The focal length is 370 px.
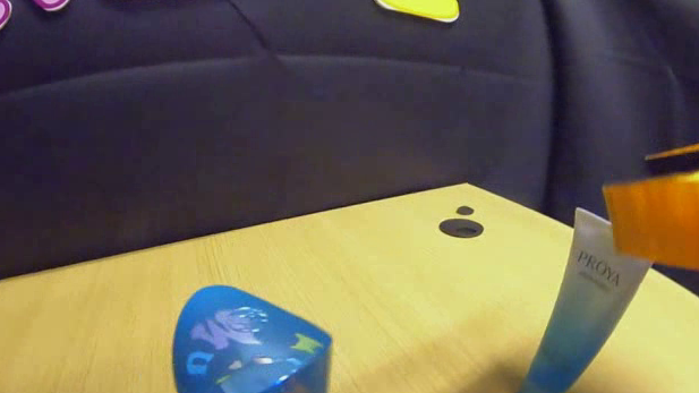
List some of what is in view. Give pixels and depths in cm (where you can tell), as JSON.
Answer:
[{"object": "blue bottle", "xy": [255, 385], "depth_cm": 6.8}, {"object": "light wooden table", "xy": [87, 327], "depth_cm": 23.7}, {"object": "white-to-blue tube", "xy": [582, 312]}]

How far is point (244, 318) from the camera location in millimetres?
84

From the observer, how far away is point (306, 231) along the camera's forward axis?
1.352 feet

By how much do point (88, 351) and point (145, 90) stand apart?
28.4 cm

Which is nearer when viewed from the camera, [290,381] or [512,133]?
[290,381]

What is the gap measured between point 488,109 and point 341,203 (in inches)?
11.46

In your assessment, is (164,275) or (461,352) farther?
(164,275)

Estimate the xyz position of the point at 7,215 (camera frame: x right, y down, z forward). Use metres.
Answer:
(-0.379, 0.009, 0.273)

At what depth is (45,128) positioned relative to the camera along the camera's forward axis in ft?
0.868

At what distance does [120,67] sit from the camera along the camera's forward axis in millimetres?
282

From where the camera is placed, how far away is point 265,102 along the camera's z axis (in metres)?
0.369

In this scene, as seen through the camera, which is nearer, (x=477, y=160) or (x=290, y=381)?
(x=290, y=381)

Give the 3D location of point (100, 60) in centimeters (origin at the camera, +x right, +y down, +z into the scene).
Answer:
(-22.6, -16.2, 26.8)

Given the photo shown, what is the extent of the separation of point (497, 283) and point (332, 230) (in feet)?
0.645

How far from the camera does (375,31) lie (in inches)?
15.60

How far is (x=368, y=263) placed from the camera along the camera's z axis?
0.342m

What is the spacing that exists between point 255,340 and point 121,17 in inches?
14.11

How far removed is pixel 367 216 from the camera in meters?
0.447
